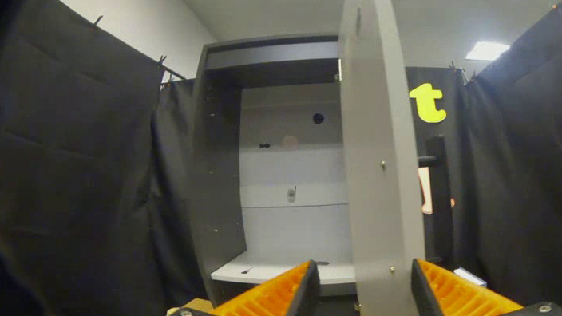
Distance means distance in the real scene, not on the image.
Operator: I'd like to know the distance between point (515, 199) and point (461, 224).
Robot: about 30.6 centimeters
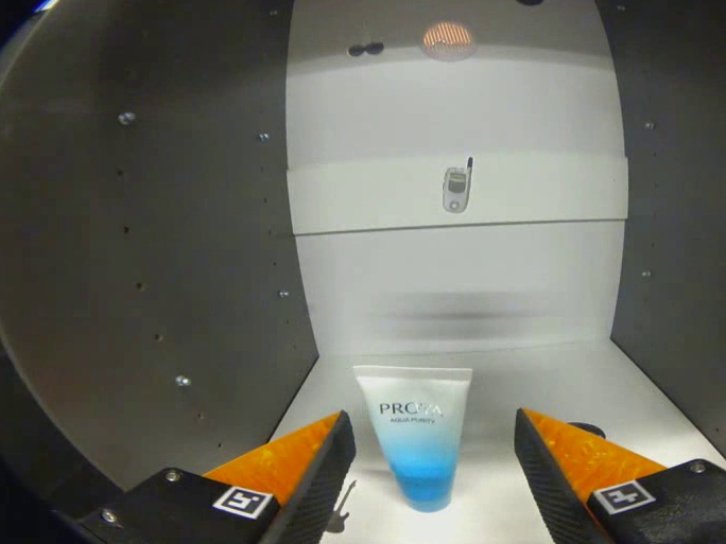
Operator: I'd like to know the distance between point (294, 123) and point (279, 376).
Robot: about 27.6 centimeters
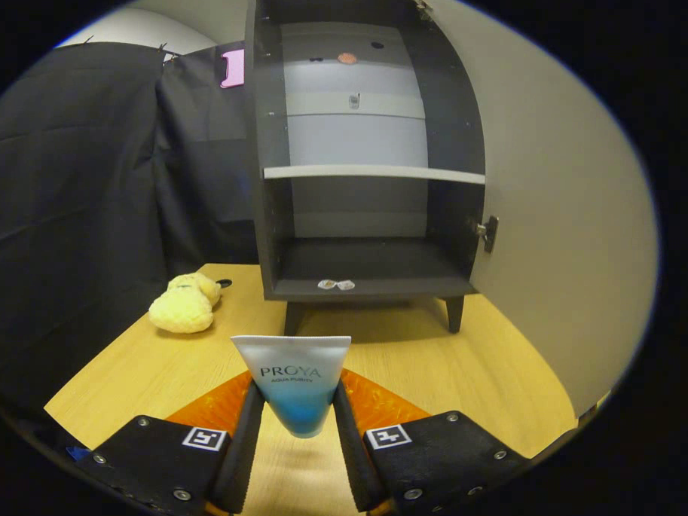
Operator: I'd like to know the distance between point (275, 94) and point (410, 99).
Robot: about 34.3 centimeters
